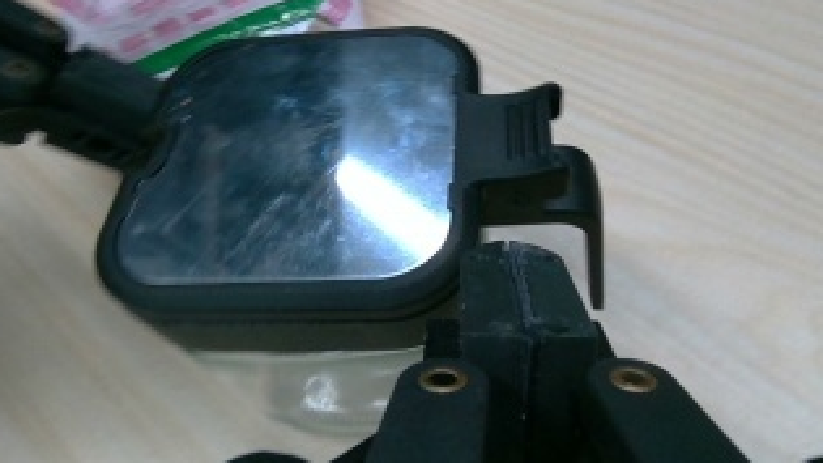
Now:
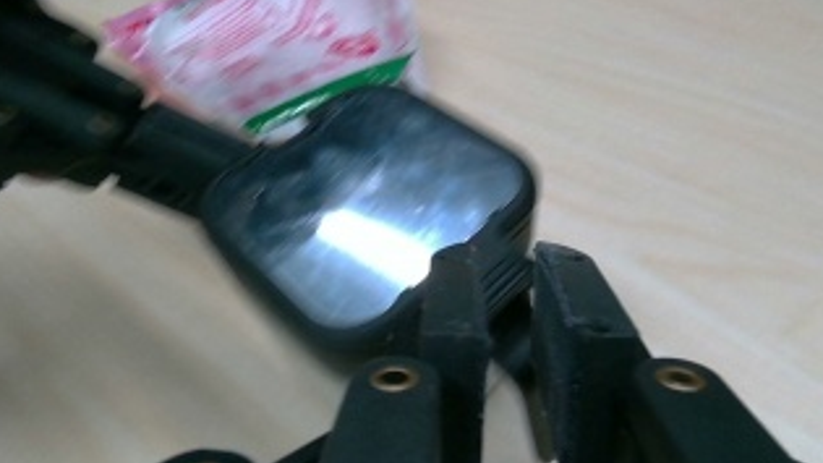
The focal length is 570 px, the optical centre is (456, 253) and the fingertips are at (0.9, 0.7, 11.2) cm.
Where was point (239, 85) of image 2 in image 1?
[145, 21]
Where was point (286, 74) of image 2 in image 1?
[193, 9]
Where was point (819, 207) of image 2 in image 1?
[804, 176]
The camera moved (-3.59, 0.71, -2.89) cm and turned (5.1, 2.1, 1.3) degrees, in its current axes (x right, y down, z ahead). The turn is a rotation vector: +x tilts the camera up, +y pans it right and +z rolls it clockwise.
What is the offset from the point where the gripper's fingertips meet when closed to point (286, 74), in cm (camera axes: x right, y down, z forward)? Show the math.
Match in image 1: (193, 9)
Lens distortion: small
Corrected for the turn = (193, 9) rotated by (-5.1, -2.1, -1.3) degrees = (172, 69)
Disparity in x = 172 − 286 = -114 px
Pixels from centre = 172 − 456 = -284 px
Depth = (focal length × move right − pixels from centre × move ahead) / disparity = (570 × (-3.59) − (-284) × (-2.89)) / (-114) = (-2046.3 − 820.76) / (-114) = -2867.06 / (-114) = 25.1 cm
Right of the camera = (x − centre x) × depth / focal length = (286 − 456) × 25.1 / 570 = -7.5 cm
Down from the camera = (y − centre y) × depth / focal length = (74 − 253) × 25.1 / 570 = -7.9 cm
Offset = (right, down, depth) − fingertips = (-7.5, -7.9, 25.1) − (0.9, 0.7, 11.2) = (-8.4, -8.6, 13.9) cm
Would closing now pinch that exact spot? no
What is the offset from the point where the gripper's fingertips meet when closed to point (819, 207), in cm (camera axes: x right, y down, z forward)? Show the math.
Match in image 1: (804, 176)
Lens distortion: small
Corrected for the turn = (804, 176) rotated by (-5.1, -2.1, -1.3) degrees = (772, 221)
Disparity in x = 772 − 819 = -47 px
Pixels from centre = 772 − 456 = 316 px
Depth = (focal length × move right − pixels from centre × move ahead) / disparity = (570 × (-3.59) − 316 × (-2.89)) / (-47) = (-2046.3 − (-913.24)) / (-47) = -1133.06 / (-47) = 24.1 cm
Right of the camera = (x − centre x) × depth / focal length = (819 − 456) × 24.1 / 570 = 15.3 cm
Down from the camera = (y − centre y) × depth / focal length = (207 − 253) × 24.1 / 570 = -1.9 cm
Offset = (right, down, depth) − fingertips = (15.3, -1.9, 24.1) − (0.9, 0.7, 11.2) = (14.4, -2.6, 12.9) cm
Would closing now pinch that exact spot? no
